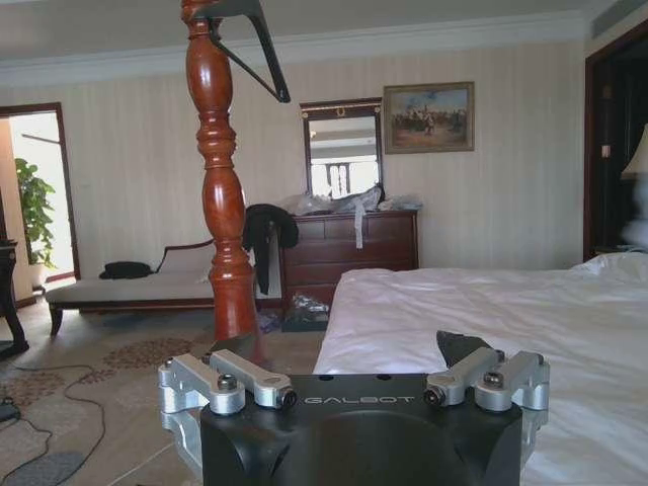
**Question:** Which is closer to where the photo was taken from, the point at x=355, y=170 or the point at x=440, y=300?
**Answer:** Should be the point at x=440, y=300.

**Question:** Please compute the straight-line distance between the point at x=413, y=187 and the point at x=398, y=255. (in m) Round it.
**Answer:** I'd say 0.8 meters.

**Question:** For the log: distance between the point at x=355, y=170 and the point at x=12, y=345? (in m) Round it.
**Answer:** That's roughly 3.0 meters.

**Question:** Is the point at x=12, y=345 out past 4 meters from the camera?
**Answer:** no

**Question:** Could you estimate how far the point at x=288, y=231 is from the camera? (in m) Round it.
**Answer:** It's about 3.3 meters away.

